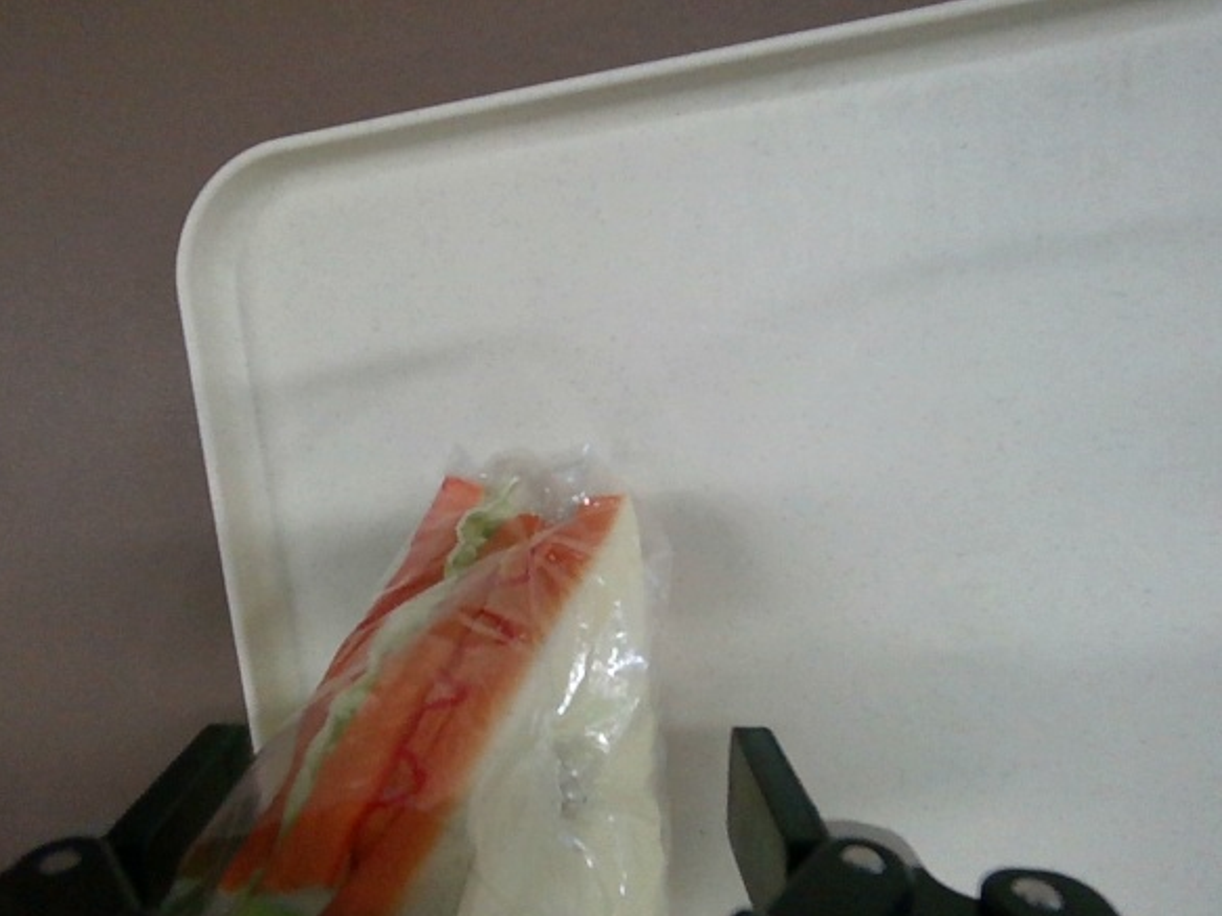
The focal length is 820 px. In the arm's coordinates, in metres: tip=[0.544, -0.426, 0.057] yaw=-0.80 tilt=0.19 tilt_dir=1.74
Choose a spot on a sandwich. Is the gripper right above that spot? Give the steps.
Sandwich: at (491, 740)
Where the gripper would land: (496, 738)
Offset right in the picture: about 0.004 m
Offset up in the picture: about 0.009 m
Picture right, in the arm's axes = (cos(yaw), sin(yaw)) = (cos(-0.80), sin(-0.80)) = (0.697, -0.717)
Picture up, in the arm's axes = (-sin(yaw), cos(yaw)) = (0.717, 0.697)
Move = offset right * picture right + offset up * picture up = 0.004 * (0.697, -0.717) + 0.009 * (0.717, 0.697) = (0.009, 0.003) m
Goal = tip + move = (0.544, -0.426) + (0.009, 0.003) = (0.553, -0.423) m
Length of the move = sqrt(0.009^2 + 0.003^2) = 0.009 m
Lined up (within 0.02 m)? 0.009 < 0.02, so yes
